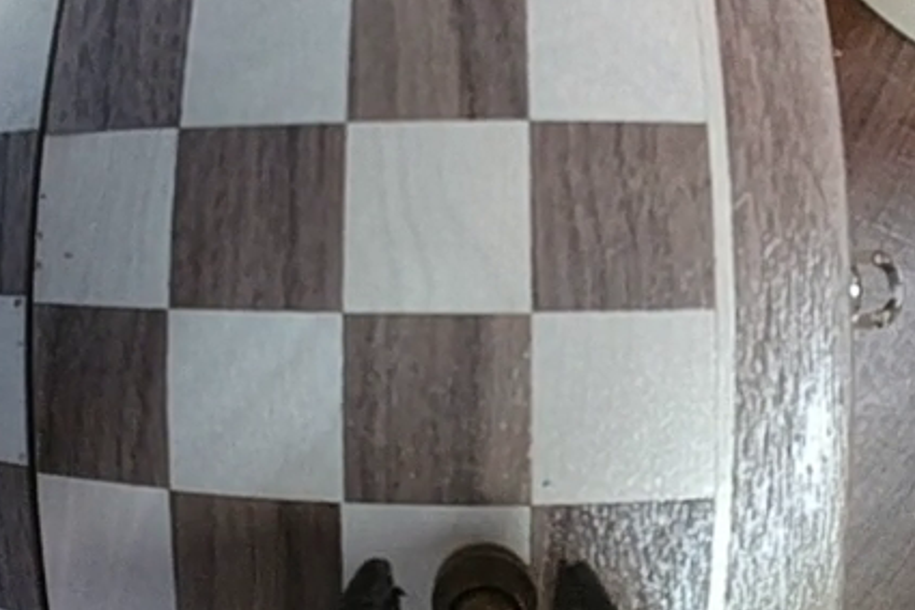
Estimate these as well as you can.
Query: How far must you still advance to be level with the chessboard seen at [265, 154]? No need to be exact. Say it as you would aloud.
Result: Two inches.
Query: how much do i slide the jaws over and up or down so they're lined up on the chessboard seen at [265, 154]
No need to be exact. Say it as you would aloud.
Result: One inch to the left / two inches up.
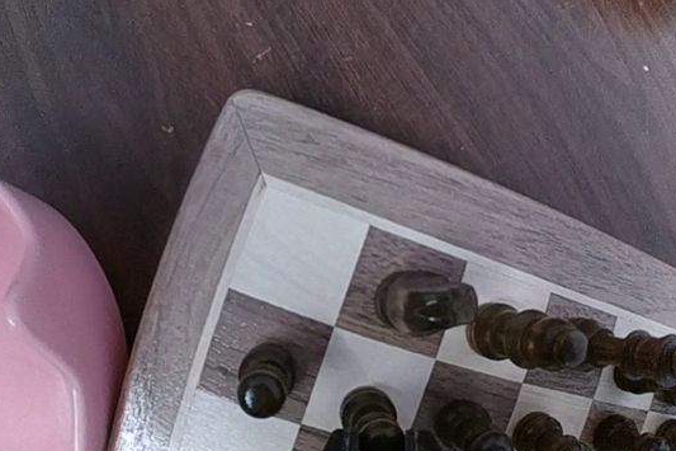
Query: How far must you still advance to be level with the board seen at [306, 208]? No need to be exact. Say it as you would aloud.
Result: Two inches.
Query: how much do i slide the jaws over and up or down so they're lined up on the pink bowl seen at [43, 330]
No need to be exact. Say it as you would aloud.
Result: Three inches to the left / one inch up.
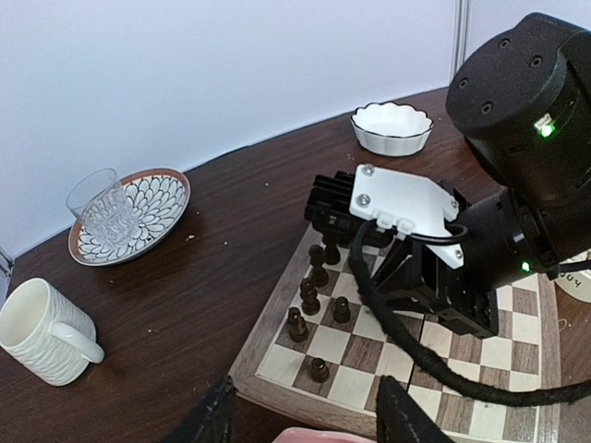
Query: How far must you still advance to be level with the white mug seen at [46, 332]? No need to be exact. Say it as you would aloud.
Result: Four inches.
